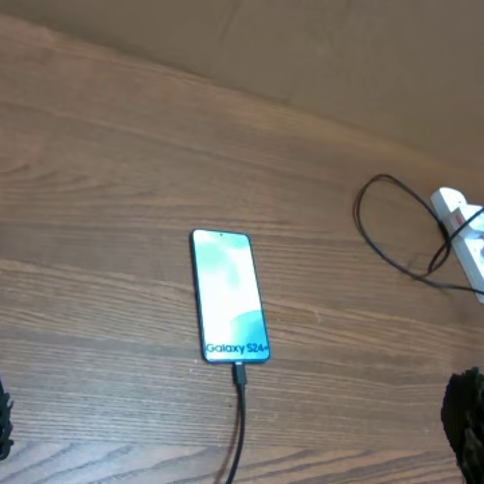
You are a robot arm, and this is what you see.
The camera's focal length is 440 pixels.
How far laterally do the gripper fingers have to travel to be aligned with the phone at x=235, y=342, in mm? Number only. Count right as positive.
+19
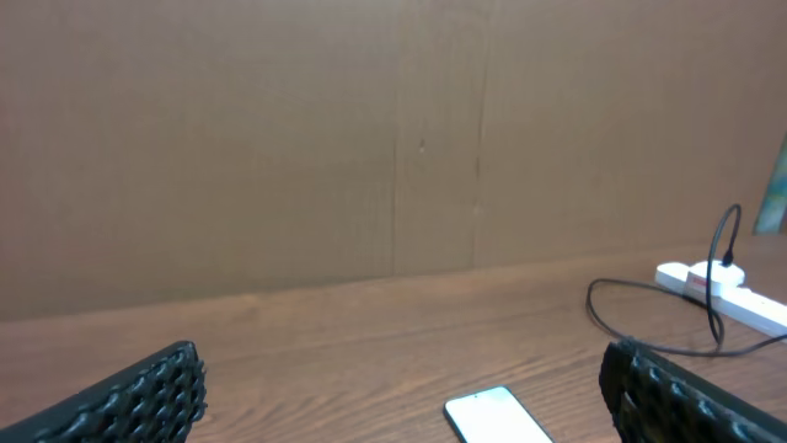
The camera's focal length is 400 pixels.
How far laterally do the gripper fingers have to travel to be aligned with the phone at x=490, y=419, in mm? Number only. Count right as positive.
+92
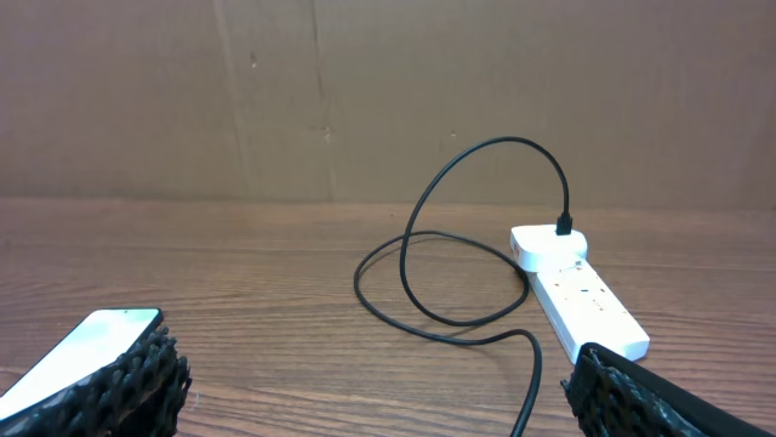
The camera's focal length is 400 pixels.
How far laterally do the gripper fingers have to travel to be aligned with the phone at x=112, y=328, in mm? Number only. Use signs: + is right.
-263
